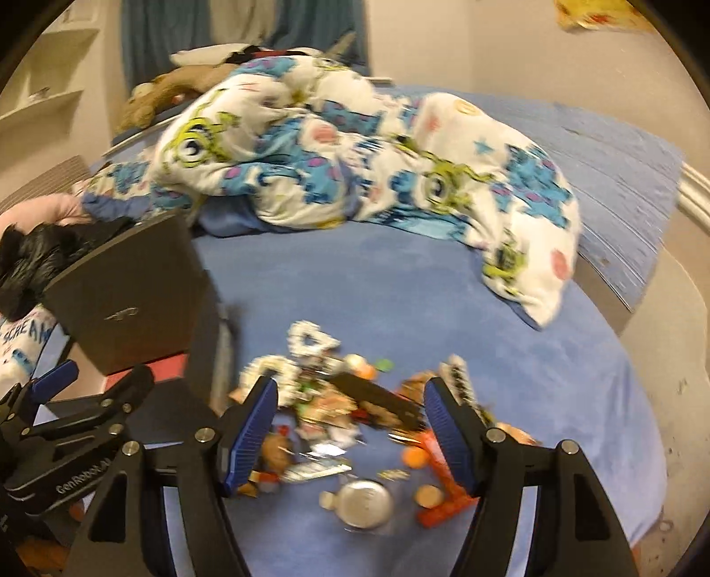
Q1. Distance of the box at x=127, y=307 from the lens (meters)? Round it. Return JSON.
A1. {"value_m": 0.30}

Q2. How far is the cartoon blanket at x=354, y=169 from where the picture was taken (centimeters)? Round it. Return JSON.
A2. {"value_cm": 66}

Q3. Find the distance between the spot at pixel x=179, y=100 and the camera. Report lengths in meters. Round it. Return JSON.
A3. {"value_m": 0.92}

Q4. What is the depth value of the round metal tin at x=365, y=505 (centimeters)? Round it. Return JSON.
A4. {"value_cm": 21}

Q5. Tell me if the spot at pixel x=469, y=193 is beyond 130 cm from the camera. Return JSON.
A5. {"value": false}

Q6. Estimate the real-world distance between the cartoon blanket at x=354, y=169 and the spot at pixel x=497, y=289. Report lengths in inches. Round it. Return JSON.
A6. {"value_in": 18}

